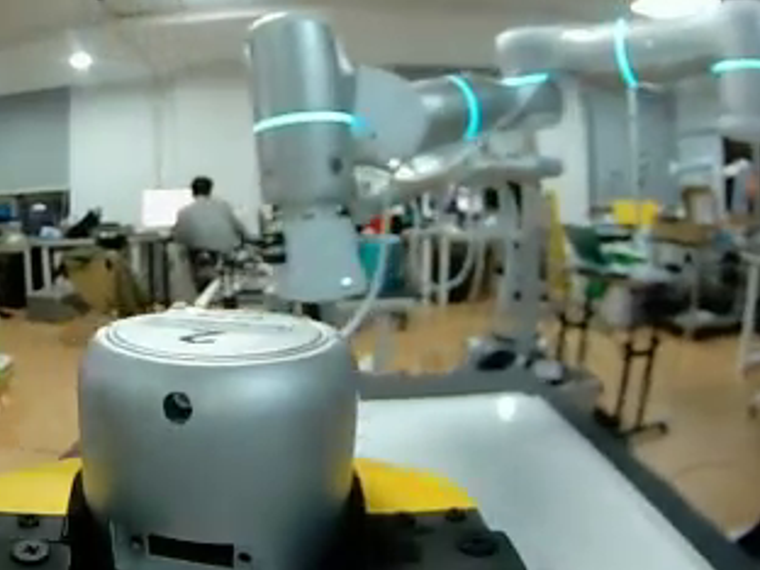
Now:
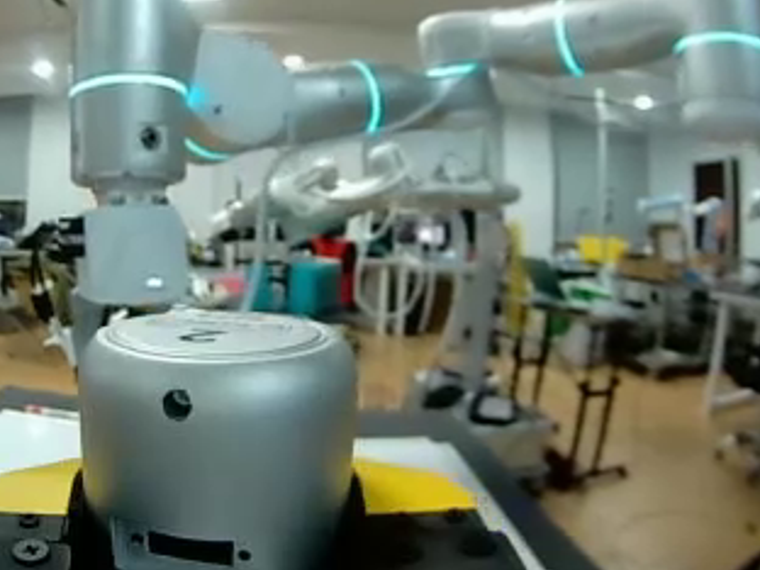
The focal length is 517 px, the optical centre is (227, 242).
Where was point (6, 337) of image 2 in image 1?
[60, 326]
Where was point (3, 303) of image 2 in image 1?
[55, 292]
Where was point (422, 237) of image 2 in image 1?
[460, 206]
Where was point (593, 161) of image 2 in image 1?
[624, 126]
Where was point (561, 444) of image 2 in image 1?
[606, 403]
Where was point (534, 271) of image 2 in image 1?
[575, 237]
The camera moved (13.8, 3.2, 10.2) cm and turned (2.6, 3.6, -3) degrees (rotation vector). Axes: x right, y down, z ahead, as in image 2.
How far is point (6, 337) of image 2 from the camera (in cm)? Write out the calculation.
Same point in image 1: (60, 326)
Lens distortion: too large to triangulate
Depth ≈ 422.0 cm
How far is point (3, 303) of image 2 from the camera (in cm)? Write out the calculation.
Same point in image 1: (55, 292)
Lens distortion: too large to triangulate
Depth ≈ 436.1 cm
